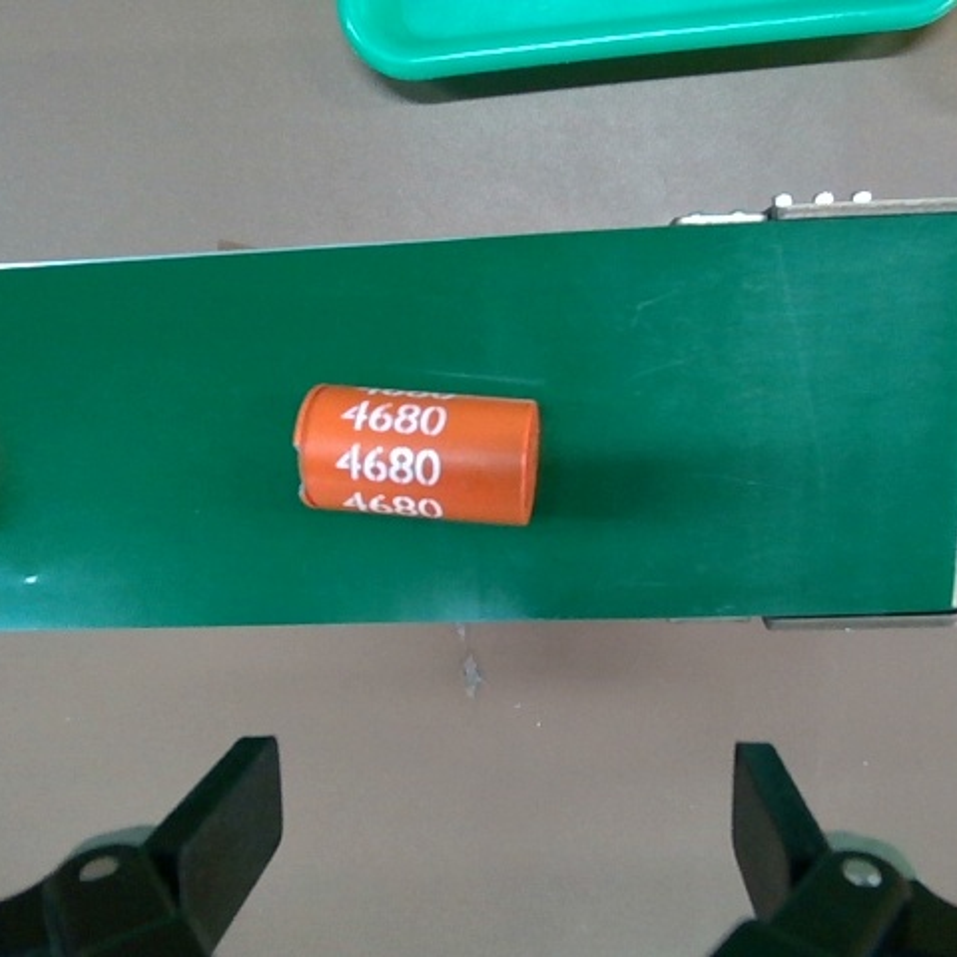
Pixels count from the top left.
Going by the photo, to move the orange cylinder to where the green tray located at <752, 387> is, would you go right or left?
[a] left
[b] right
[b] right

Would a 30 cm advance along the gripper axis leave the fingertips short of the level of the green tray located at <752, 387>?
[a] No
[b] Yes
[a] No

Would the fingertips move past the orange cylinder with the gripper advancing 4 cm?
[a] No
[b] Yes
[a] No

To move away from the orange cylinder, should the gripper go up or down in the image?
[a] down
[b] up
[a] down

